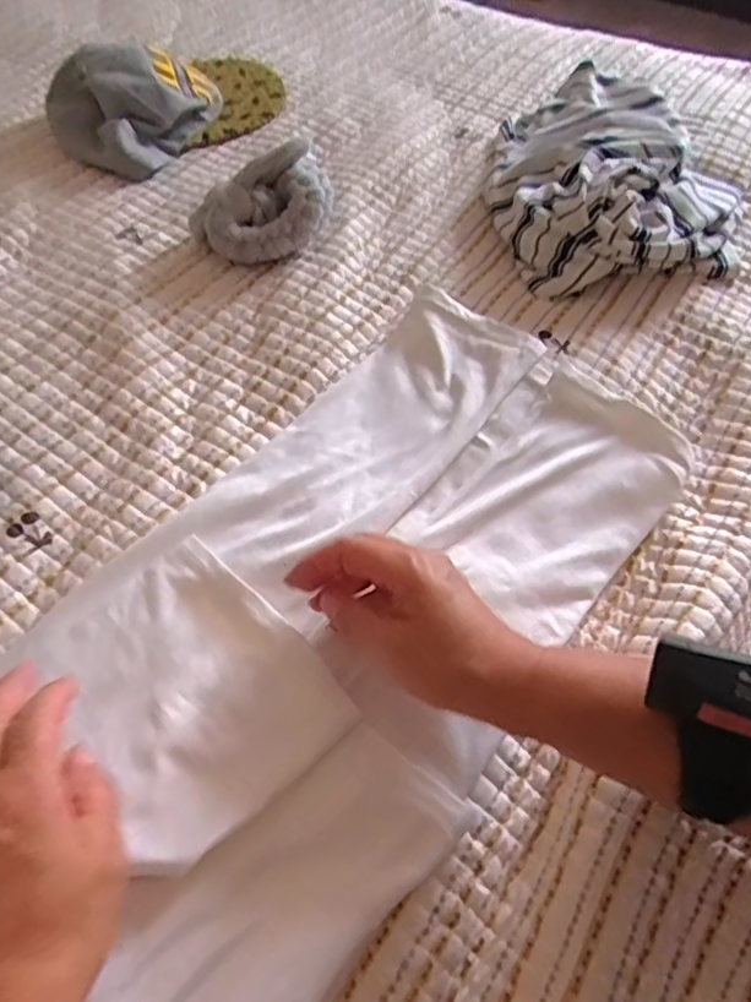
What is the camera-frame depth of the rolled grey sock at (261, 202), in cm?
61.5
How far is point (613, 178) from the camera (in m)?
0.631
